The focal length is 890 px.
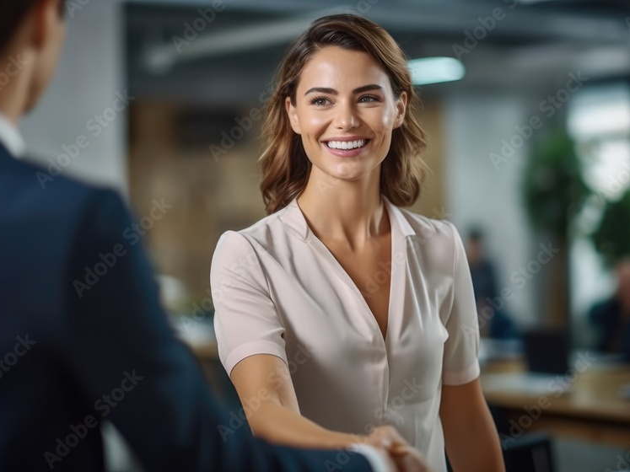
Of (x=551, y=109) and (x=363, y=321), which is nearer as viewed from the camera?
(x=363, y=321)

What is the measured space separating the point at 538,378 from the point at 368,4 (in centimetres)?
327

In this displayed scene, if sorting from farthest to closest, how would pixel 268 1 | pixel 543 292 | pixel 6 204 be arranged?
pixel 543 292 > pixel 268 1 > pixel 6 204

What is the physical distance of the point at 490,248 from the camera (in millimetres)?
9956

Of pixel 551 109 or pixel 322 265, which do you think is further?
pixel 551 109

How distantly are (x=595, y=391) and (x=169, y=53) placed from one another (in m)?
6.34

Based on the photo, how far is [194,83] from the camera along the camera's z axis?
32.9 feet

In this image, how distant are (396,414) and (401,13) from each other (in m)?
5.97

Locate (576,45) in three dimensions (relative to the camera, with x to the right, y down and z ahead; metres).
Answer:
(2.55, -1.85, 8.67)

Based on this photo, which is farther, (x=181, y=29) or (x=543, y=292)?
(x=543, y=292)

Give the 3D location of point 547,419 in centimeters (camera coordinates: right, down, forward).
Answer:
(99, 78, 379)

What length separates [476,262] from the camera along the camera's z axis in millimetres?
8428

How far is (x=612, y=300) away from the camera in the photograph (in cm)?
605

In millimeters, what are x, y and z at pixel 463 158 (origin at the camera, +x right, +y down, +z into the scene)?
(1671, -869, 10000)

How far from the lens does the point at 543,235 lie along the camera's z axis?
944 cm

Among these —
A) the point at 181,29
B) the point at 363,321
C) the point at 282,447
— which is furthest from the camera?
the point at 181,29

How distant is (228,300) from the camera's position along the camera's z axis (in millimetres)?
1355

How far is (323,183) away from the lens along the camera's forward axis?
1.45 metres

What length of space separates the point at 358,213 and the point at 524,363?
3.62m

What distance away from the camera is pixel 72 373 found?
94 centimetres

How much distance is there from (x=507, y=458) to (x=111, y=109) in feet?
11.4

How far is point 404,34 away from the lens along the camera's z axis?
24.7ft

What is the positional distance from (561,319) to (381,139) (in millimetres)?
8148
